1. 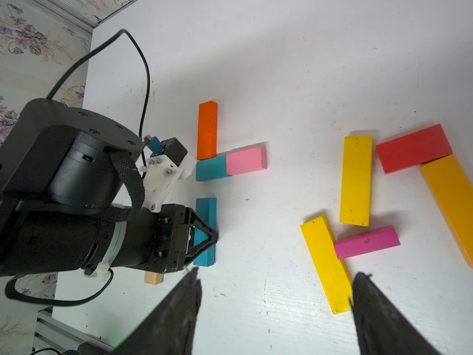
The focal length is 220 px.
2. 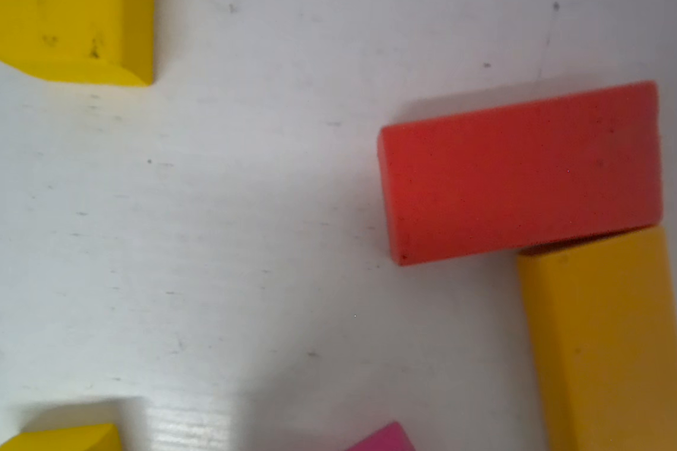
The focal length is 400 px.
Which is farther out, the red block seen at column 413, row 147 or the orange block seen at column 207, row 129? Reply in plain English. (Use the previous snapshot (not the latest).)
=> When the red block seen at column 413, row 147 and the orange block seen at column 207, row 129 are compared by camera distance, the farther is the orange block.
